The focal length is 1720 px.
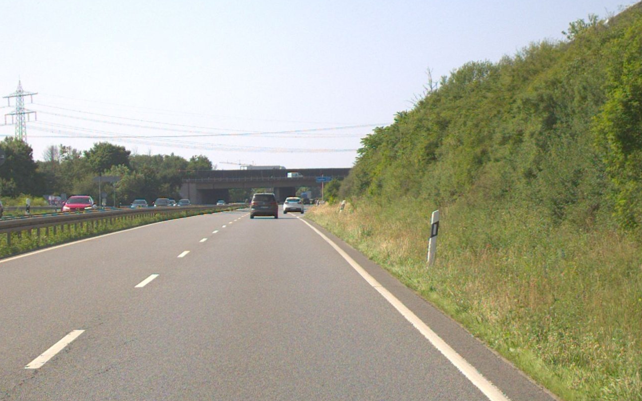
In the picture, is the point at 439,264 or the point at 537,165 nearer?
the point at 439,264

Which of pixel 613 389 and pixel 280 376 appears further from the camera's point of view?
pixel 280 376

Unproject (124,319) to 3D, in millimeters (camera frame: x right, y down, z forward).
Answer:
(-2244, 1347, 19528)

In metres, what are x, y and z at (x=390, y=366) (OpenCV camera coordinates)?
(0.59, 1.41, 14.72)

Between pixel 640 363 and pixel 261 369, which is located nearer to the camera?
pixel 640 363

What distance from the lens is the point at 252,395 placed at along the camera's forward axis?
41.5ft

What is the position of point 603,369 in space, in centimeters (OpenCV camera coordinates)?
(207, 123, 1266)

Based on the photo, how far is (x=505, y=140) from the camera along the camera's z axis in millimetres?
56925

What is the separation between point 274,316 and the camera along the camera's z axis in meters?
20.0

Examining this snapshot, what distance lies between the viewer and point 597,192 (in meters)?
32.7

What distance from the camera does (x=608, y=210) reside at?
3348 centimetres

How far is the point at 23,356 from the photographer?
15.1 m

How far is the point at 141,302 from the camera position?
22.6 meters

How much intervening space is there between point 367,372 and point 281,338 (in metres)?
3.21

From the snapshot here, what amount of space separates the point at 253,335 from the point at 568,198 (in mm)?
19648

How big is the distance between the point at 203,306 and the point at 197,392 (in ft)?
30.1

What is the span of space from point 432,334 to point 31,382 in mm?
5503

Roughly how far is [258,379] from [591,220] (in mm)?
20704

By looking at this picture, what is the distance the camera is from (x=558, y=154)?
133 feet

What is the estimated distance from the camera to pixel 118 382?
44.0 feet

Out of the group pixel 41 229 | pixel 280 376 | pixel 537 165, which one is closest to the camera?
pixel 280 376

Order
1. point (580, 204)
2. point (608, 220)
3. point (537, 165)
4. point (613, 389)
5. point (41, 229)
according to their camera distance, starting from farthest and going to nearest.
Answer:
1. point (41, 229)
2. point (537, 165)
3. point (580, 204)
4. point (608, 220)
5. point (613, 389)

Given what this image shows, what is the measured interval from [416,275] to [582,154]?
1062cm
